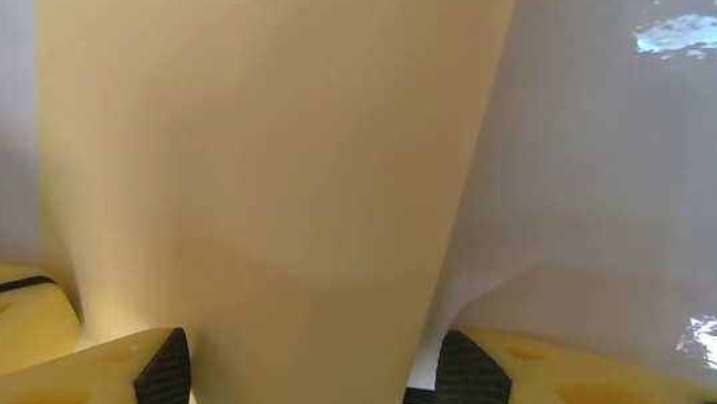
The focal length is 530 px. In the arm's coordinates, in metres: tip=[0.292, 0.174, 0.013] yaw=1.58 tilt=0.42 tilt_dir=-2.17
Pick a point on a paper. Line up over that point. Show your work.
Paper: at (271, 100)
Where the gripper would land: (328, 339)
Error right in the picture ~ -0.009 m
Error up in the picture ~ 0.044 m
Picture right, in the arm's axes = (cos(yaw), sin(yaw)) = (cos(1.58), sin(1.58)) = (-0.009, 1.000)
Picture up, in the arm's axes = (-sin(yaw), cos(yaw)) = (-1.000, -0.009)
Move = error right * picture right + error up * picture up = -0.009 * (-0.009, 1.000) + 0.044 * (-1.000, -0.009) = (-0.044, -0.009) m
Goal = tip + move = (0.292, 0.174) + (-0.044, -0.009) = (0.248, 0.165) m
Distance to move = sqrt((-0.044)**2 + (-0.009)**2) = 0.045 m
Lined up before the move (within 0.02 m)? 0.045 >= 0.02, so no
